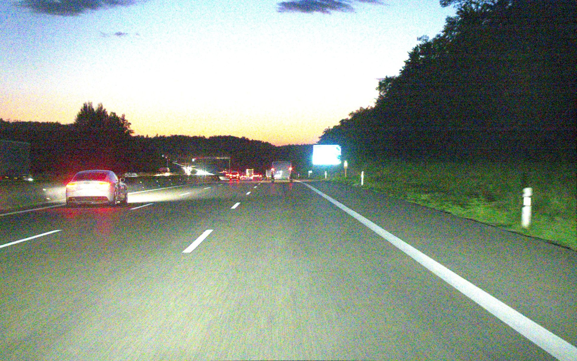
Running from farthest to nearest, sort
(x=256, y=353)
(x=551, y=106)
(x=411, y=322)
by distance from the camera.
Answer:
1. (x=551, y=106)
2. (x=411, y=322)
3. (x=256, y=353)

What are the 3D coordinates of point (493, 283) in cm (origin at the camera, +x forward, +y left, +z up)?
(1342, -269, -139)

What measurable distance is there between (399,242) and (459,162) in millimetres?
43310

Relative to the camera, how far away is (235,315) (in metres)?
10.5

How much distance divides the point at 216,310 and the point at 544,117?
45326 millimetres

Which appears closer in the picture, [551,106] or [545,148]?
[545,148]

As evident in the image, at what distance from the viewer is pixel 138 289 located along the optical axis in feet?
41.0

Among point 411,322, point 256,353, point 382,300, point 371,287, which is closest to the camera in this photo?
point 256,353

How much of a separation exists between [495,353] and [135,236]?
1367cm

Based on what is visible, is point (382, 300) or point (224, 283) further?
point (224, 283)

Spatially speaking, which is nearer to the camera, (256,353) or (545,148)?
(256,353)

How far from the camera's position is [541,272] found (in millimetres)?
14894

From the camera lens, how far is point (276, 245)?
1942 centimetres

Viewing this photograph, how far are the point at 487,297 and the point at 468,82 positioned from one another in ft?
198

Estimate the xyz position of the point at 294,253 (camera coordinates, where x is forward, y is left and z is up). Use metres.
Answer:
(17.71, -0.13, -1.30)

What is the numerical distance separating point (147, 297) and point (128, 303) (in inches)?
23.8

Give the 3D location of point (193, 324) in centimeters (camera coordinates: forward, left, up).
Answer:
(983, 89, -140)

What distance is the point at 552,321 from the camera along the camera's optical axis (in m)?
10.3

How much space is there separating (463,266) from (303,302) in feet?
16.3

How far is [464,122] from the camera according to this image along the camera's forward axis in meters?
72.2

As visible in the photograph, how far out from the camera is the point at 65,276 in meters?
13.9

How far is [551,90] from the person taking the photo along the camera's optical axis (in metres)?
50.7

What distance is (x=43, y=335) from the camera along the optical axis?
9.23m
